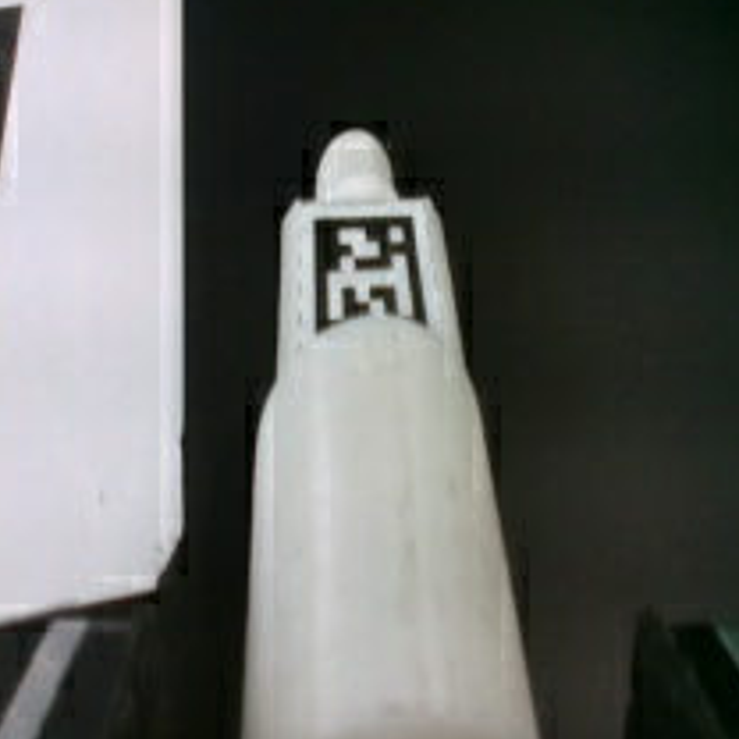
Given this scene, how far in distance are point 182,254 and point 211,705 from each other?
0.231 feet

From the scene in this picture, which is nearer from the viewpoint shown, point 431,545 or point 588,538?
point 431,545

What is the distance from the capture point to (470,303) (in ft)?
0.50

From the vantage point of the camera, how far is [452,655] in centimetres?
7.0

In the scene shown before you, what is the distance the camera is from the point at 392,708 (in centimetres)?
6.5

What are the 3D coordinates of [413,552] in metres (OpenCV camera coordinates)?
(0.006, 0.014, 0.075)

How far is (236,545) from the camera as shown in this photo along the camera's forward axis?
0.403 feet

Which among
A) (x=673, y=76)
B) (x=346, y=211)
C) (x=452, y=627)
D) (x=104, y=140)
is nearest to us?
(x=452, y=627)

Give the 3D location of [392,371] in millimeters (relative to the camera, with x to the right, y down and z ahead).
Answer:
(4, 0, 89)

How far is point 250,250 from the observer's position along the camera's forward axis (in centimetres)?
15.3

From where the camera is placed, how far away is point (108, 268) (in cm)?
14.7

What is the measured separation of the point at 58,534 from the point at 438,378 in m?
0.09

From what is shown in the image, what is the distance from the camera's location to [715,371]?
0.489 ft

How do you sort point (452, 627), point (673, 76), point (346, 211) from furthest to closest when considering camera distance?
point (673, 76) → point (346, 211) → point (452, 627)

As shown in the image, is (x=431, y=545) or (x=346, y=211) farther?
(x=346, y=211)

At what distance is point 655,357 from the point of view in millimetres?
150

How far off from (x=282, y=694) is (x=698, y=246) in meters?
0.15

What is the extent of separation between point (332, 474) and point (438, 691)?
24mm

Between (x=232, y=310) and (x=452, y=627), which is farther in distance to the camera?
(x=232, y=310)

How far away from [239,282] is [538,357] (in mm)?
79

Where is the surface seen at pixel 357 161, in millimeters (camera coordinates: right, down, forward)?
(-3, -27, 128)

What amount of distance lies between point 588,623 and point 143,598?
0.10 meters

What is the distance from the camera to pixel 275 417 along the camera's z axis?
0.306ft
